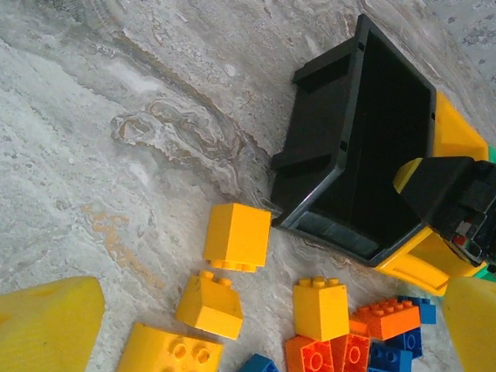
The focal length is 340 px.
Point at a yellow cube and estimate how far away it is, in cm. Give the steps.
Pixel: (210, 306)
Opposite edges: (183, 292), (242, 315)
Apparent span = √((242 - 183)² + (315 - 292)²) = 63 px
Physical span ≈ 4.1 cm
Distance = focal length × physical span / apparent span = 340 × 4.1 / 63 = 22.1 cm
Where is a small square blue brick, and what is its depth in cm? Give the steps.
Pixel: (427, 310)
Opposite edges: (410, 296), (436, 321)
Apparent span = √((436 - 410)² + (321 - 296)²) = 36 px
Physical span ≈ 3.6 cm
Distance = focal length × physical span / apparent span = 340 × 3.6 / 36 = 34.0 cm
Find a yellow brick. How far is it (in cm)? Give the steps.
Pixel: (319, 298)
Opposite edges: (319, 277), (322, 340)
Apparent span = √((322 - 319)² + (340 - 277)²) = 63 px
Physical span ≈ 4.6 cm
Distance = focal length × physical span / apparent span = 340 × 4.6 / 63 = 24.8 cm
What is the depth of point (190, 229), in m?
0.240
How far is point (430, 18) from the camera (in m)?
0.546
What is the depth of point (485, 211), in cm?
21.3
